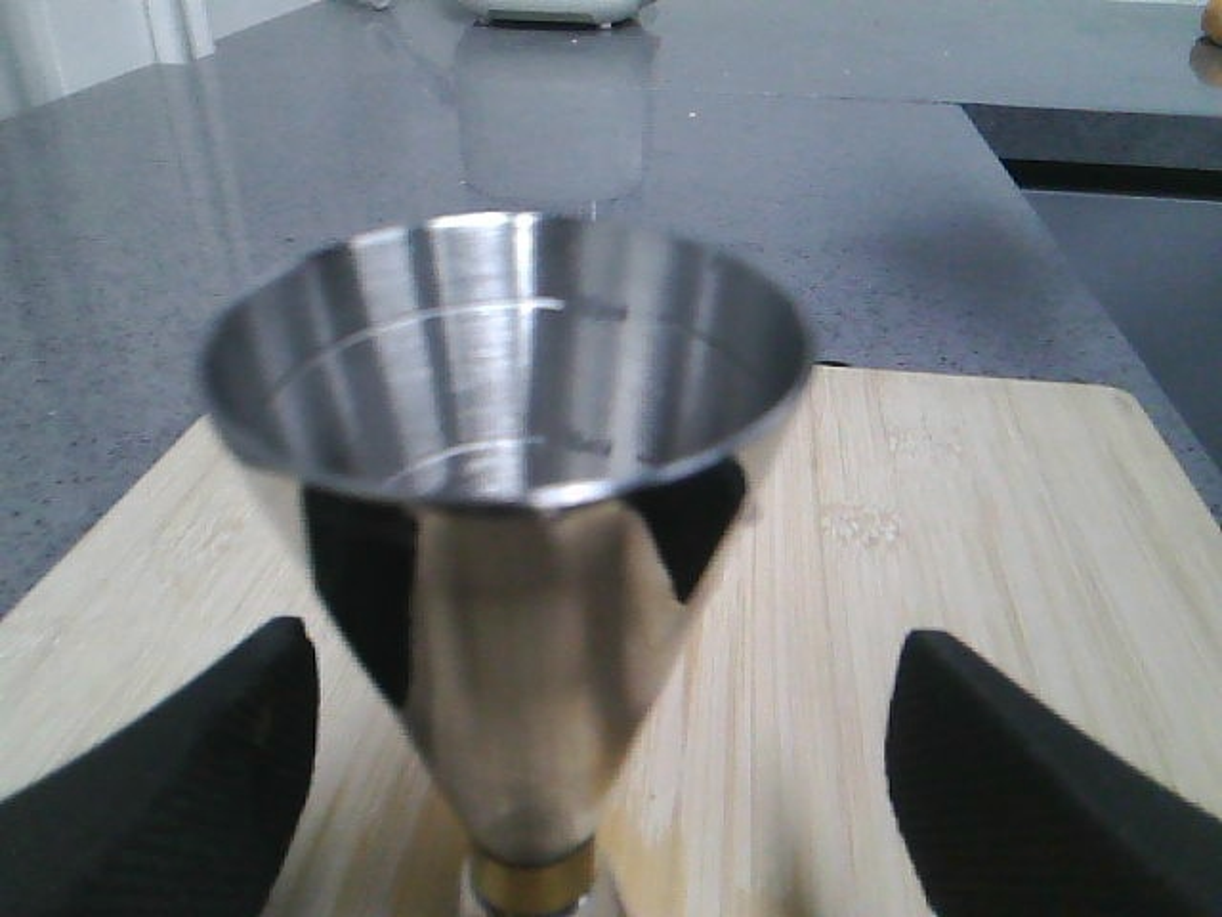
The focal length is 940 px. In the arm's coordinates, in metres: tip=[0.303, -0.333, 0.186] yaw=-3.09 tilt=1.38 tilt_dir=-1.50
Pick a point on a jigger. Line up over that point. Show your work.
Jigger: pixel (503, 421)
Going straight down, the gripper lands at: (609, 688)
Offset right in the image ≈ -0.010 m
Offset up in the image ≈ 0.003 m
Image right, in the arm's axes = (cos(yaw), sin(yaw)) = (cos(-3.09), sin(-3.09)) = (-0.999, -0.052)
Image up, in the arm's axes = (-sin(yaw), cos(yaw)) = (0.052, -0.999)
Move = offset right × image right + offset up × image up = -0.010 × (-0.999, -0.052) + 0.003 × (0.052, -0.999) = (0.010, -0.002) m
Goal = tip + move = (0.303, -0.333) + (0.010, -0.002) = (0.313, -0.335) m
Distance to move = √(0.010² + (-0.002)²) = 0.010 m
Already lined up (within 0.02 m)? 0.010 < 0.02, so yes
